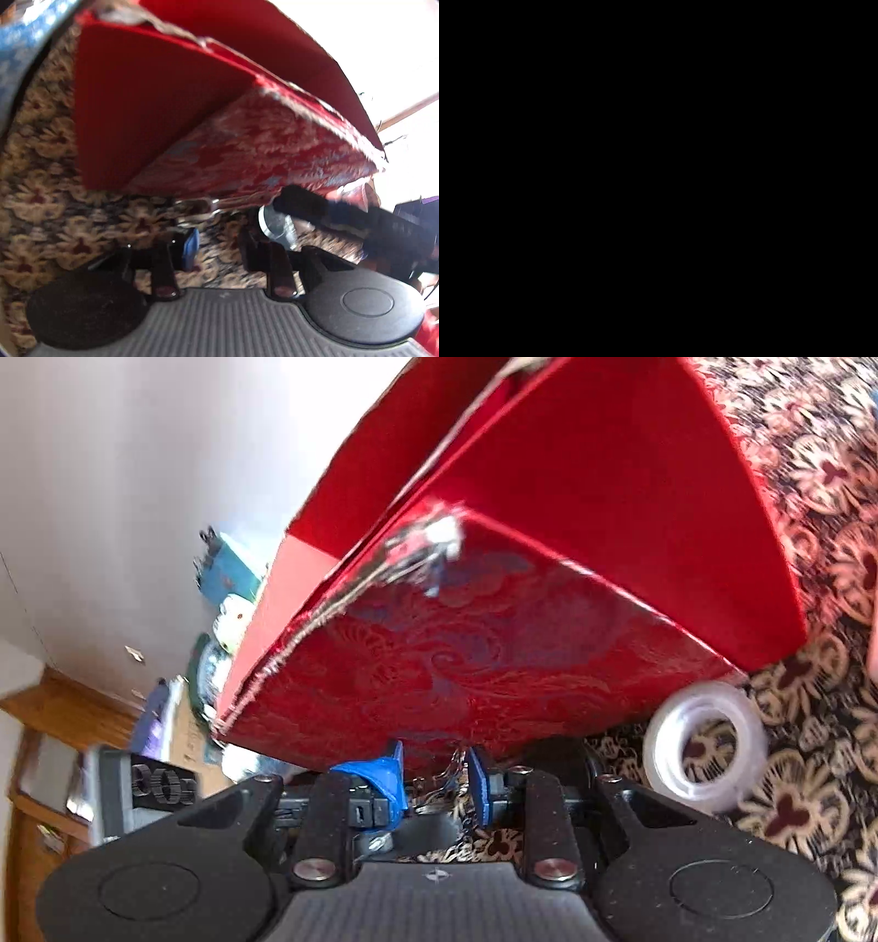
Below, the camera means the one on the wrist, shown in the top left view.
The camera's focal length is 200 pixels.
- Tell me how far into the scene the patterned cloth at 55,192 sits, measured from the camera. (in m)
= 0.11
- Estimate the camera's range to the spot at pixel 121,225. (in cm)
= 13
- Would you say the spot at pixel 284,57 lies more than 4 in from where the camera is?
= yep
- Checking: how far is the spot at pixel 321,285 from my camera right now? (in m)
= 0.06
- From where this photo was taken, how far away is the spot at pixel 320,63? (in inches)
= 10
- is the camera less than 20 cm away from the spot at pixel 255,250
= yep
